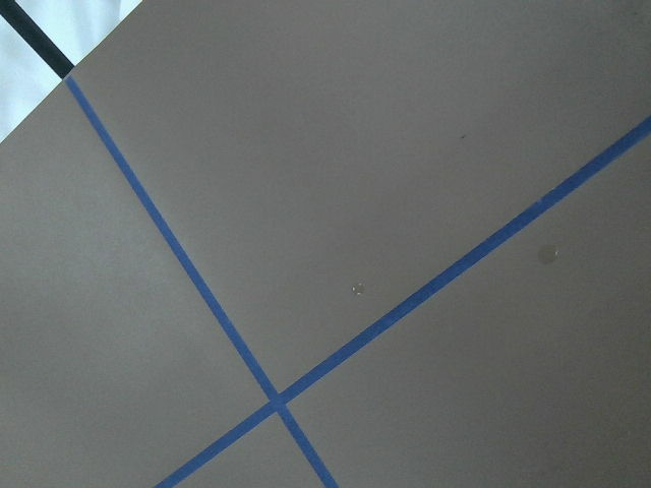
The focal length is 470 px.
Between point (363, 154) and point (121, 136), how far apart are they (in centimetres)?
24.6

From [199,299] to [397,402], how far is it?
0.641ft

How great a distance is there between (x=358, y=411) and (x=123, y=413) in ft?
0.742

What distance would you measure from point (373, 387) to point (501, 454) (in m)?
0.106

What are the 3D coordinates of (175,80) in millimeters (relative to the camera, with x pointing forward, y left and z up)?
(456, 145, 160)

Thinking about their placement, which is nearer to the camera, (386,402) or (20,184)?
(386,402)

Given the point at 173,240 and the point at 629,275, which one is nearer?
the point at 629,275

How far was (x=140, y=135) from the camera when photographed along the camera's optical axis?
462mm

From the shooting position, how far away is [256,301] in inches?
16.39

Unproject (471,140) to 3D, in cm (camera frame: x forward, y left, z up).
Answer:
(37.7, -11.6, 8.4)

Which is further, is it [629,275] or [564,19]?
[564,19]

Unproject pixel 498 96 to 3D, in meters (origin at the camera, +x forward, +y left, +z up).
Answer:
(0.373, -0.136, 0.119)

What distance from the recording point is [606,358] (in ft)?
1.114

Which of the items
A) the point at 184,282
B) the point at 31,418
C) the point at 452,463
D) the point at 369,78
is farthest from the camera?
the point at 31,418

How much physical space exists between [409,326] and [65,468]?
0.363 meters

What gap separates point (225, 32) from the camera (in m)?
0.445

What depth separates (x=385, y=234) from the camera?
1.279 ft

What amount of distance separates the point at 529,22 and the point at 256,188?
26.0 cm

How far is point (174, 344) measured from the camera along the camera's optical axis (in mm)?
435

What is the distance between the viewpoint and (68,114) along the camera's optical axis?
487 millimetres

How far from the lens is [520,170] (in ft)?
1.198

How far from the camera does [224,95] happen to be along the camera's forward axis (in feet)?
1.444

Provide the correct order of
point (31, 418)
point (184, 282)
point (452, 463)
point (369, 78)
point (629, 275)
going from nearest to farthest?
1. point (629, 275)
2. point (452, 463)
3. point (369, 78)
4. point (184, 282)
5. point (31, 418)
